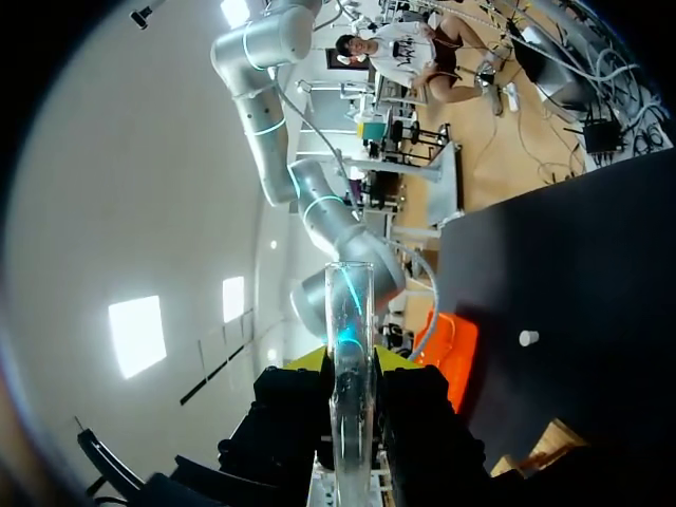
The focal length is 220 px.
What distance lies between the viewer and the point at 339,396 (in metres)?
0.10

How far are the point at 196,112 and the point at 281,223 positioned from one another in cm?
326.7

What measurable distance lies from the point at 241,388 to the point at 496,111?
15.247 ft

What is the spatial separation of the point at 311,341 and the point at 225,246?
338.7cm

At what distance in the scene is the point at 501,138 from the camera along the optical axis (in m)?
1.16

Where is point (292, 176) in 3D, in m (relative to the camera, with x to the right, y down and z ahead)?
(-0.145, -0.223, 0.527)

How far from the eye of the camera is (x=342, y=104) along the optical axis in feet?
15.34

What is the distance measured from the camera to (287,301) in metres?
5.14

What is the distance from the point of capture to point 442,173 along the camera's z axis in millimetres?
2085

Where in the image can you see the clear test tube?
[349,360]

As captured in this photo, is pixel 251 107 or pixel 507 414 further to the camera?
pixel 251 107

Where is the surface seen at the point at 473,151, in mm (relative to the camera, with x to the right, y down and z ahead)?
(1092, -993, 1571)

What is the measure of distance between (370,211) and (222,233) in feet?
10.32

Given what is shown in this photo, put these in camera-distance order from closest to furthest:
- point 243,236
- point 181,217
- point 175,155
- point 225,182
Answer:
1. point 175,155
2. point 181,217
3. point 225,182
4. point 243,236

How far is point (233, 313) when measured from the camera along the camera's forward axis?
9.657ft

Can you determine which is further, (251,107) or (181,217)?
(181,217)

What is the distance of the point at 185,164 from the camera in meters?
1.59

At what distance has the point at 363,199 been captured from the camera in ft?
15.91
